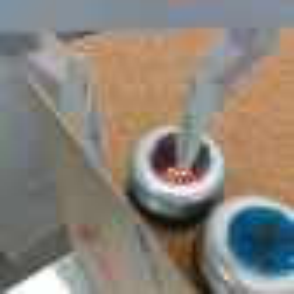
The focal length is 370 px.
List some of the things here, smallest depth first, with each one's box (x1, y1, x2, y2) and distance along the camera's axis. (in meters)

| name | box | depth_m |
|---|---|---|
| silver bowl | [196, 196, 294, 294] | 0.205 |
| silver bowl | [130, 126, 228, 220] | 0.237 |
| cardboard sheet | [28, 80, 196, 294] | 0.377 |

